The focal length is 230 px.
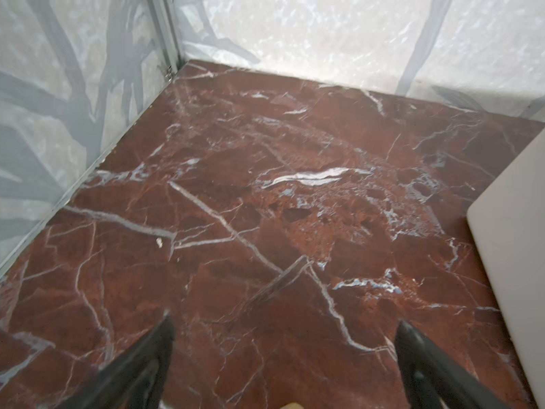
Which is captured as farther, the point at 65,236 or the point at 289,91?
the point at 289,91

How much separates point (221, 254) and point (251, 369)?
0.081 m

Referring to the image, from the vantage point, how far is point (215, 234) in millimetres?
205

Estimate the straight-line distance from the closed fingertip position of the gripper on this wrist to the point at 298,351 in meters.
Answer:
0.078

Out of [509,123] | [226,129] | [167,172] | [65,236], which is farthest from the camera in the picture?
[509,123]

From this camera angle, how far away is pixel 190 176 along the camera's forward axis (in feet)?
0.785

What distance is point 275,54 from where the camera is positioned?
0.377 meters

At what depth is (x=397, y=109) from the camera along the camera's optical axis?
1.055 feet

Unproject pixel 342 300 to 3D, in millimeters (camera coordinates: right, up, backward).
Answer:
(55, -70, -176)

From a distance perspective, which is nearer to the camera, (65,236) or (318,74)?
(65,236)

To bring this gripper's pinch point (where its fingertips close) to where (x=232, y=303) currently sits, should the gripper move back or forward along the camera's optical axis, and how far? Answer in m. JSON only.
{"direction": "forward", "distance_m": 0.079}

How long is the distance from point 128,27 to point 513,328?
1.688ft

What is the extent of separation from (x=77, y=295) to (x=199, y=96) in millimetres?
249

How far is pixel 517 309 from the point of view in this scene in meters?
0.155

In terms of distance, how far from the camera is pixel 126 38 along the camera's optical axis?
32.7 centimetres

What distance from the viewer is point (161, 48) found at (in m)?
0.378

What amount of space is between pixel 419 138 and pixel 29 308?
408 mm

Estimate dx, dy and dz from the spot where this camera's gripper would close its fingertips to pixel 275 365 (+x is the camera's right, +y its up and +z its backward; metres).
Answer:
(-0.001, -0.050, -0.058)

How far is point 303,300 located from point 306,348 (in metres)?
0.030

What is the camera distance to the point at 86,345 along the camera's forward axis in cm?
15.8

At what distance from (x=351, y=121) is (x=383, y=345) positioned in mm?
244

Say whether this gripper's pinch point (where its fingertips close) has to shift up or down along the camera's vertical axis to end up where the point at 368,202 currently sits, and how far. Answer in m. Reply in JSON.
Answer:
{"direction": "up", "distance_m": 0.052}

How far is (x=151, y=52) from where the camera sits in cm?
37.3

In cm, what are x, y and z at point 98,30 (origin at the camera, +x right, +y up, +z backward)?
(-21.0, 19.7, -28.8)

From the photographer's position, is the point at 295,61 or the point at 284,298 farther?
the point at 295,61

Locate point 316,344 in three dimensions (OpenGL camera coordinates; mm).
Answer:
(31, -92, -159)

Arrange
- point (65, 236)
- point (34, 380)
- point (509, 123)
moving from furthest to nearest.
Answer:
point (509, 123) > point (65, 236) > point (34, 380)
